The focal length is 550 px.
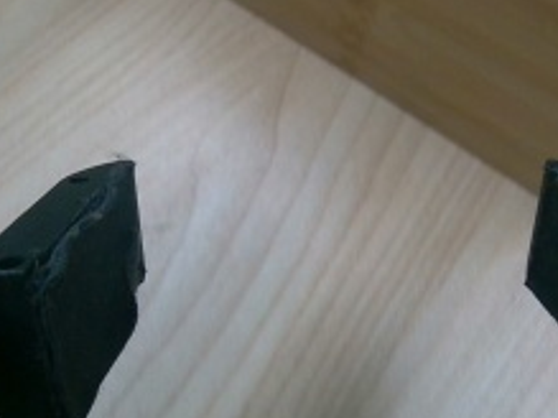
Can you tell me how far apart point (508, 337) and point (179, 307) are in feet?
0.293

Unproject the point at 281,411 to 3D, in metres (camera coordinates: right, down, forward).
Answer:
(0.001, 0.050, 0.137)

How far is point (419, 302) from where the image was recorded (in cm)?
15.1

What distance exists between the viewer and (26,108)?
0.182 m

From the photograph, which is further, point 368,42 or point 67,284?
point 368,42

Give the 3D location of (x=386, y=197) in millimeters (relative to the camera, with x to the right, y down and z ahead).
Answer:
(33, -4, 168)

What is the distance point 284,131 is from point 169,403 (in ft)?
0.294

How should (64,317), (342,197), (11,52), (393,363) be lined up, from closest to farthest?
(64,317)
(393,363)
(342,197)
(11,52)

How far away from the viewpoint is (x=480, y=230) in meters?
0.163

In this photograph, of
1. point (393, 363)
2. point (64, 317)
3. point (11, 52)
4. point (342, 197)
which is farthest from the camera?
point (11, 52)

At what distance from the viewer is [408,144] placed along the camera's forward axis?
17.8cm

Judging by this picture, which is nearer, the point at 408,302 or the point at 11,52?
the point at 408,302

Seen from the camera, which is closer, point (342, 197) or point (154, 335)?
point (154, 335)

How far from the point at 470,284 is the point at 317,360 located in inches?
1.93

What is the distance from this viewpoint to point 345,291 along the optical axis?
6.01 inches

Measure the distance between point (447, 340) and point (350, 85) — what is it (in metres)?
0.091

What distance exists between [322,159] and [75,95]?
85 millimetres

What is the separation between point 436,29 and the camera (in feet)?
0.501

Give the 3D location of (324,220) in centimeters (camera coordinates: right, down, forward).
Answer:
(1.4, 0.3, 16.3)

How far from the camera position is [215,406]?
0.450 ft

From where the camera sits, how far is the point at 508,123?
158mm

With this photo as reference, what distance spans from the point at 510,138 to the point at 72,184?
126 millimetres

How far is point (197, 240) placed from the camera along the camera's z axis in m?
0.159
